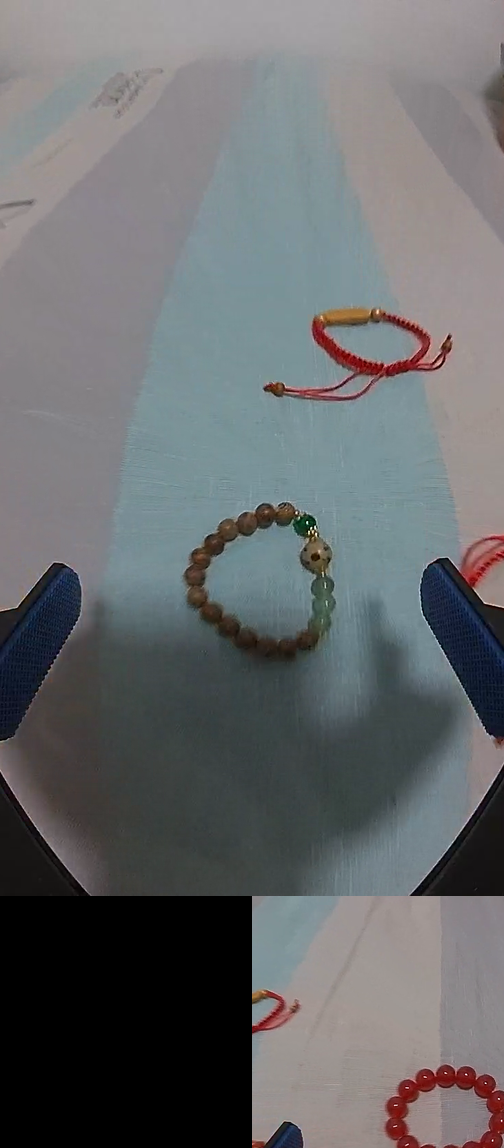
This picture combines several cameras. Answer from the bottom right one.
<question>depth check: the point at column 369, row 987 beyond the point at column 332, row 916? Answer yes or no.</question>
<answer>no</answer>
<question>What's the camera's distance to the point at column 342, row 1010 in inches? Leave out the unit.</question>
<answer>9.5</answer>
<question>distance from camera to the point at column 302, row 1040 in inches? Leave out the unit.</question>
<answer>9.0</answer>
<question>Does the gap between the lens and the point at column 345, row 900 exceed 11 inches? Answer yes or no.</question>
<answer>yes</answer>
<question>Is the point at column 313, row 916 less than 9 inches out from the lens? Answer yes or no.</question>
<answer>no</answer>
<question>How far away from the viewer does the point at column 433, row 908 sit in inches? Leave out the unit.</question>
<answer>12.8</answer>
